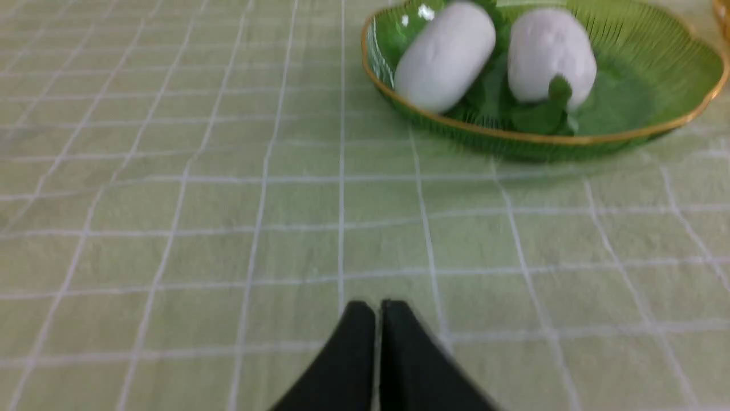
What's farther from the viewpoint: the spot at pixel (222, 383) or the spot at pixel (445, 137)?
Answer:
spot at pixel (445, 137)
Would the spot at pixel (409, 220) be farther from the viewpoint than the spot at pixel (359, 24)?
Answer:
Nope
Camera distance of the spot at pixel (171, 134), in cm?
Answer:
36.4
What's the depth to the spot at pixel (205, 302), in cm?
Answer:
25.8
